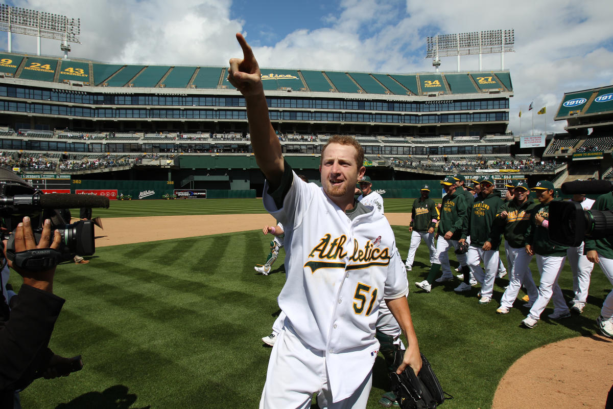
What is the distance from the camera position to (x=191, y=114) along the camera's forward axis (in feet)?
189

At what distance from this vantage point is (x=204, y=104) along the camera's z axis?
2282 inches

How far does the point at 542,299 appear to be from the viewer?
5.52m

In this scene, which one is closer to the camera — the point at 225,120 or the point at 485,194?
the point at 485,194

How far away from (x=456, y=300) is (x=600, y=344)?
2.23 meters

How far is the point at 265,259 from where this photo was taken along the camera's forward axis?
1008 cm

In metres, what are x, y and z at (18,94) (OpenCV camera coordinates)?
(-44.54, -16.95, 52.09)

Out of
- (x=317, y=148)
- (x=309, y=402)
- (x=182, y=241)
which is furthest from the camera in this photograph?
(x=317, y=148)

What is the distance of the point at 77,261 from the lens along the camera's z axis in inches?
389

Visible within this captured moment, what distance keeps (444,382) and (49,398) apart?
14.1 feet

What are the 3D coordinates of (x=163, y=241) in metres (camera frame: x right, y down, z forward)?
(-5.68, 1.47, 13.34)

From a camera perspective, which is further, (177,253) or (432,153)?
(432,153)

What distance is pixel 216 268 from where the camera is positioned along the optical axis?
9070 millimetres

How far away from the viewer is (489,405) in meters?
3.44

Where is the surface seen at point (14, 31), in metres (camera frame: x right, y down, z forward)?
(-52.10, -30.77, 60.09)

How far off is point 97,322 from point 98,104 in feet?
204

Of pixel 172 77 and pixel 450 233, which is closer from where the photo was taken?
pixel 450 233

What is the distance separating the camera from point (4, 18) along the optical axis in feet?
195

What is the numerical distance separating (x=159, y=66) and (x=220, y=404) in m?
71.6

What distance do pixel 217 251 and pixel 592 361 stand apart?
965cm

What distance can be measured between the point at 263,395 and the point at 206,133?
199ft

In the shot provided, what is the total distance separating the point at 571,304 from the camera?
20.8 feet

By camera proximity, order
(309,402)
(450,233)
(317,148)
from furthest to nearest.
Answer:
1. (317,148)
2. (450,233)
3. (309,402)
